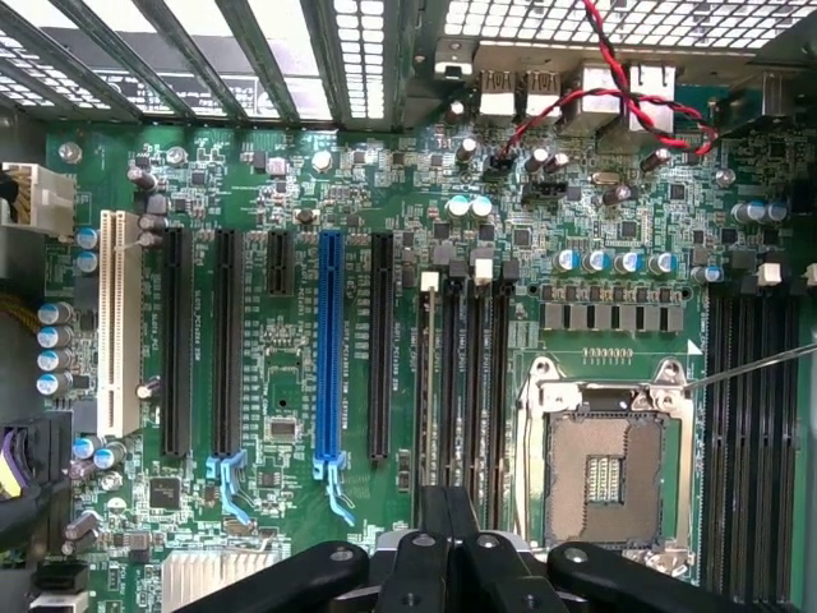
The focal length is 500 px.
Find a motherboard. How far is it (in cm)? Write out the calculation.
Position in the image: (327, 325)
Edge pixels: (65, 369), (710, 365)
Apparent span = √((710 - 65)² + (369 - 365)²) = 645 px
Real span ≈ 27.1 cm
Distance from the camera = focal length · real span / apparent span = 500 · 27.1 / 645 = 21.0 cm
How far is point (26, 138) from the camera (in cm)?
19.5
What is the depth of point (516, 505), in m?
0.212
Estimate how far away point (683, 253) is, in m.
0.215
